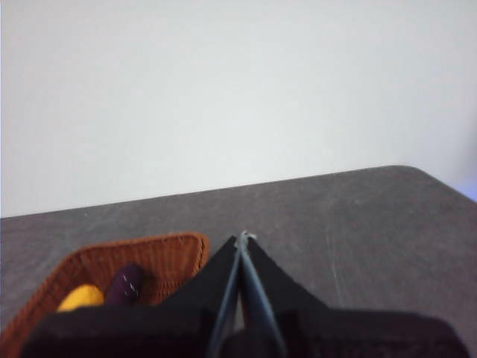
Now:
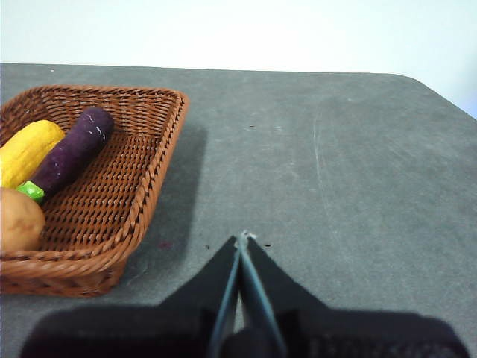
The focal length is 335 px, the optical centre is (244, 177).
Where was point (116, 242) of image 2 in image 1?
out of view
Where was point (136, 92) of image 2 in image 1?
[162, 240]
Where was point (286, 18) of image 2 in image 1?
[285, 137]
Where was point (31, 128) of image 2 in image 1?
[75, 298]
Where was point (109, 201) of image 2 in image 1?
out of view
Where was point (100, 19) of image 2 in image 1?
[125, 164]
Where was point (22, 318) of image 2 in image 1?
out of view
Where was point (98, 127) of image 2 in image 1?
[131, 285]
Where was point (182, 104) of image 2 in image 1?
[202, 247]
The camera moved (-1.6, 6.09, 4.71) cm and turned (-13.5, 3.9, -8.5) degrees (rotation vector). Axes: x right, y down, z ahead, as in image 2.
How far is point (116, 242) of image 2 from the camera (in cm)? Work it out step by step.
Match in image 1: out of view, so can't triangulate
Depth: about 20.7 cm
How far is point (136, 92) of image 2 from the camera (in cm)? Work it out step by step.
Match in image 1: (162, 240)
Lens distortion: small
Corrected for the turn = (162, 240) rotated by (13.5, -3.9, 8.5) degrees = (136, 146)
Disparity in y = 146 - 92 = 54 px
Pixels from centre = 146 - 177 = -31 px
Depth = (focal length * move down - pixels from centre * move ahead) / disparity = (335 * 6.09 - (-31) * 4.71) / 54 = (2040.15 - (-146.01)) / 54 = 2186.16 / 54 = 40.5 cm
